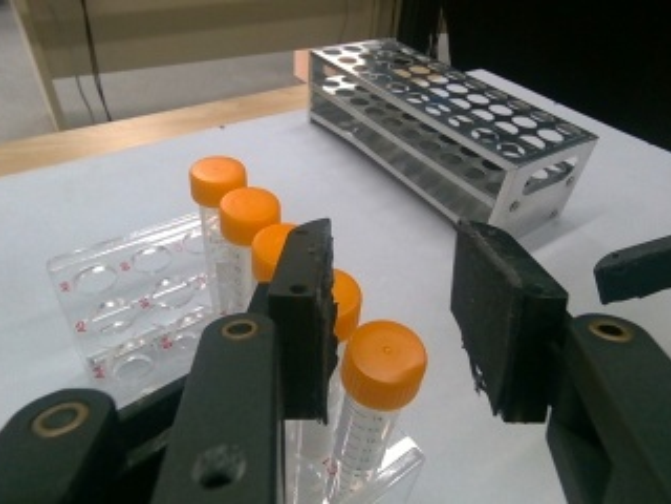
farther from lens, point 217,89 or point 544,85:
point 217,89
point 619,171/point 185,59 farther from lens:
point 185,59
point-to-point distance point 376,395–point 544,85 (millimetres):
1374
point 376,395 distance to camera (millimetres):
109
front-most of point 391,458, point 359,240:
point 391,458
Euclidean point 217,89–point 359,240 (millimetres):
2156
